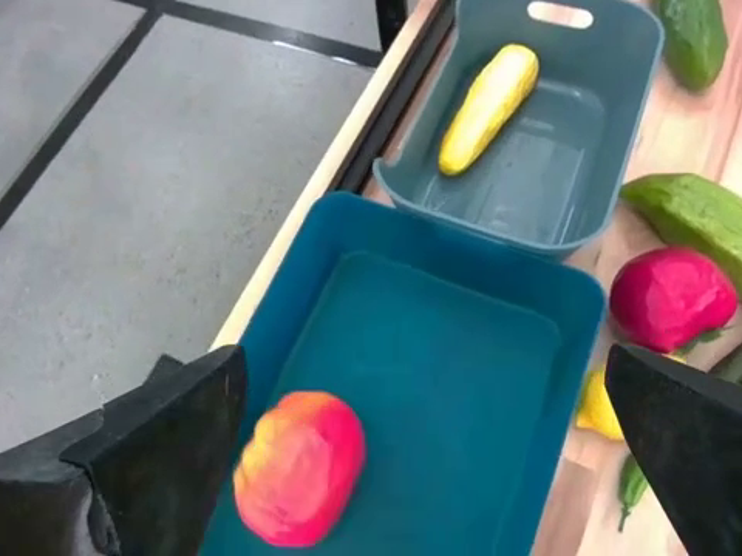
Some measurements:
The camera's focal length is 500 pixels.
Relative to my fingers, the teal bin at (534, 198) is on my right.
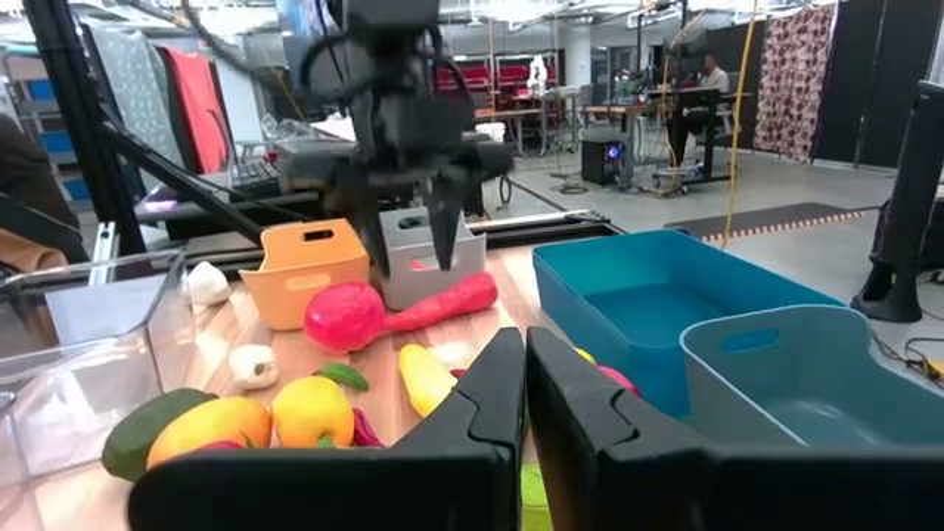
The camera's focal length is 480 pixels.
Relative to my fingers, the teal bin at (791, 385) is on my right.
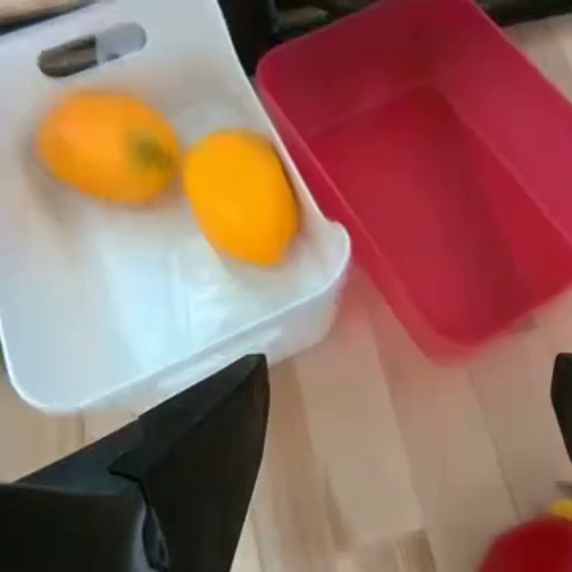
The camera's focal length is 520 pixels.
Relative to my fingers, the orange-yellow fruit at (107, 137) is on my left.
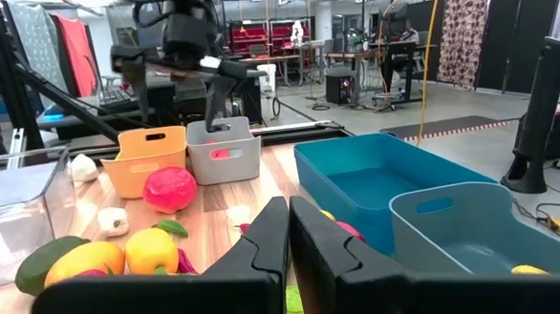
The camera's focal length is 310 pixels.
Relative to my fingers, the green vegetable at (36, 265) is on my left.
